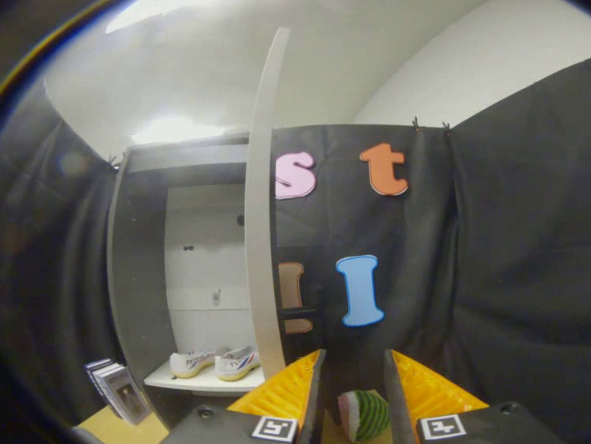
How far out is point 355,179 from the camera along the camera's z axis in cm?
93.3

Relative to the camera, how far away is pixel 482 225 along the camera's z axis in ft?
2.181

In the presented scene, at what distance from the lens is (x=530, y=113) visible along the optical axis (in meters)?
0.449

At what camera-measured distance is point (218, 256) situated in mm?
752

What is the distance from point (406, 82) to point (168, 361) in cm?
193.3

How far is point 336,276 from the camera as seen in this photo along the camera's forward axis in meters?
0.868

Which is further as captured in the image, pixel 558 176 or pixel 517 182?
pixel 517 182

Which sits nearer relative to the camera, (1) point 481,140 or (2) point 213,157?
(2) point 213,157

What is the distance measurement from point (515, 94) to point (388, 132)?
561mm

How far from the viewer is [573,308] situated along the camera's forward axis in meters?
0.283

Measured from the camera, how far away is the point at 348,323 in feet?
2.689

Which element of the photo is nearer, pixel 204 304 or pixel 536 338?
pixel 536 338

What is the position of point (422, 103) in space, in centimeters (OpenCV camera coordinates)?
(62.9, -77.5, 113.4)

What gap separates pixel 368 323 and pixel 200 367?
1.950ft

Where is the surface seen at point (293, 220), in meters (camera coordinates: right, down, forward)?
(-0.010, -0.007, 0.965)

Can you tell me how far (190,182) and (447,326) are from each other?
1041 millimetres

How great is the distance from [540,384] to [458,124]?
1.116 m

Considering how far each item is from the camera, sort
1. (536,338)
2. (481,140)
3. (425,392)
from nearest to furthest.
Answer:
(425,392) < (536,338) < (481,140)

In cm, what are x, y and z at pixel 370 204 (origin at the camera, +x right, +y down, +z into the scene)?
(26.6, -7.8, 89.4)

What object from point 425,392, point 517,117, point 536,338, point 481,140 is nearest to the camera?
point 425,392

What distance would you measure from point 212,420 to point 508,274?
31.51 inches

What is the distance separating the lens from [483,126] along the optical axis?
2.188 ft

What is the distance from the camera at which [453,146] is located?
844 millimetres
